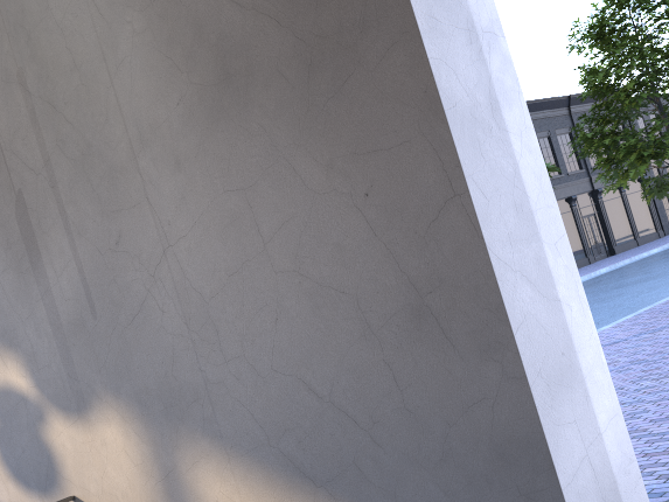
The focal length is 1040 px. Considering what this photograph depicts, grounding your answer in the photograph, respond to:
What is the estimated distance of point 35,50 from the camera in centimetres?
496

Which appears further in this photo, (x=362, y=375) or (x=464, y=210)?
(x=362, y=375)

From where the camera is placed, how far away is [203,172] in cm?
432

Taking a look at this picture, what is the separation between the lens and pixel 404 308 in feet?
12.3

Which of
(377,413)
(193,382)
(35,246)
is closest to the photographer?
(377,413)

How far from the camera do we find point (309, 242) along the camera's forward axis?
398cm

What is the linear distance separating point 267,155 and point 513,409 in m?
1.36

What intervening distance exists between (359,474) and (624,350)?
41.4ft

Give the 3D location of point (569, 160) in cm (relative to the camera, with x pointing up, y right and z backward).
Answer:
(423, 1105, -5048)

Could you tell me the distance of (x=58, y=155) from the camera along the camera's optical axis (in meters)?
4.99

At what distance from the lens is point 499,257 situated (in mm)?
3501

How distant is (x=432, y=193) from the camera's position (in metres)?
3.57

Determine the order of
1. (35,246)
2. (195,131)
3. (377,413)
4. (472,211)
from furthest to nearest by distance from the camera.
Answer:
(35,246), (195,131), (377,413), (472,211)

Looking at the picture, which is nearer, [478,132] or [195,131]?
[478,132]

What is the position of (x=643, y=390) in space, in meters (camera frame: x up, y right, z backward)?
(-1.60, 3.51, -12.03)

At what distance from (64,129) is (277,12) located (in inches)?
59.4

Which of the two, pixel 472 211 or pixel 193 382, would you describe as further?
pixel 193 382

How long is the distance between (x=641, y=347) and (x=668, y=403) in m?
4.96

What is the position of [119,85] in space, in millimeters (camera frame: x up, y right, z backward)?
(730, -951, -4580)

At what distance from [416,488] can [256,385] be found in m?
0.86

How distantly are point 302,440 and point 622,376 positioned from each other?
10.1 meters

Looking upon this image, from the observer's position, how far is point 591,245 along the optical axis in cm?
4989

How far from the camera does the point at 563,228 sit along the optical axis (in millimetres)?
3826
